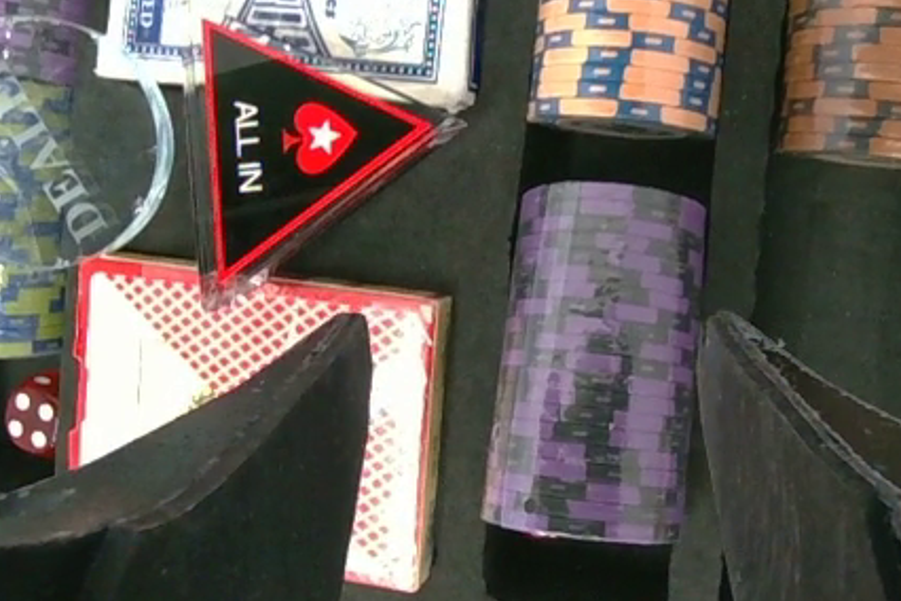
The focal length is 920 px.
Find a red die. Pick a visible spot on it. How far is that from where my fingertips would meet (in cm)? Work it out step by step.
Where the fingertips would meet: pixel (533, 330), depth ≈ 15.0 cm
Red die: pixel (34, 403), depth ≈ 23.6 cm
Ahead = object depth - fingertip depth = 23.6 - 15.0 = 8.6 cm
Right of the fingertips ≈ -13.0 cm
Down from the fingertips ≈ 2.9 cm
Distance = √(ahead² + right² + down²) = √(8.6² + (-13.0)² + 2.9²) = 15.9 cm
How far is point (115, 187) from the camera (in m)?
0.206
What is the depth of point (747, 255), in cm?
18.6
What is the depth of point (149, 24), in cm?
21.1
